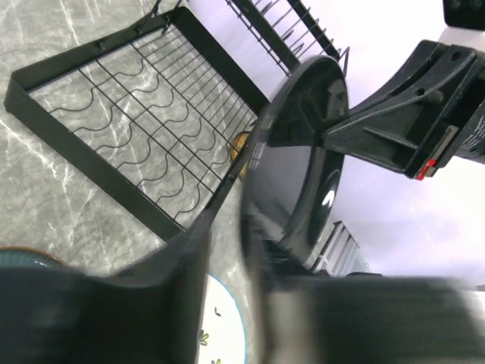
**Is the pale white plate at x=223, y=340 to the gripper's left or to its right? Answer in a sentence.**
Pretty sure it's left.

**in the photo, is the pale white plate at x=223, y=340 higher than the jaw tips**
No.

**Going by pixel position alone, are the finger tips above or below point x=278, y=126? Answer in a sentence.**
In the 2D image, the finger tips are below point x=278, y=126.

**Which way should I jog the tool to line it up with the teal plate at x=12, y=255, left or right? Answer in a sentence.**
Pretty sure it's left.

